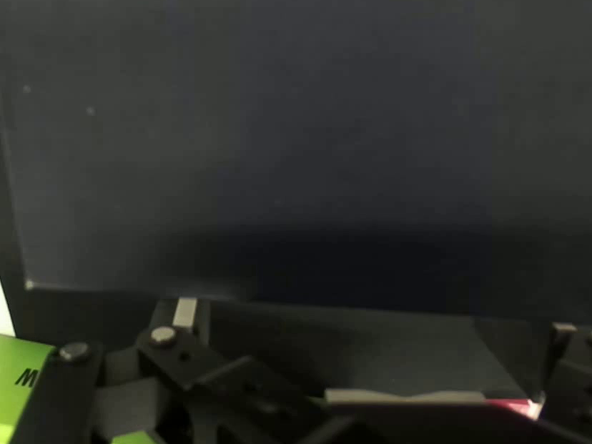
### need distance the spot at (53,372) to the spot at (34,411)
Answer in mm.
13

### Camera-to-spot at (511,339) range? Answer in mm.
145

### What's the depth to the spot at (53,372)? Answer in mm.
96

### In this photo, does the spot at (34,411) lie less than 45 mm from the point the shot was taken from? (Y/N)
N.

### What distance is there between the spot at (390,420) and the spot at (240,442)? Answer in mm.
27

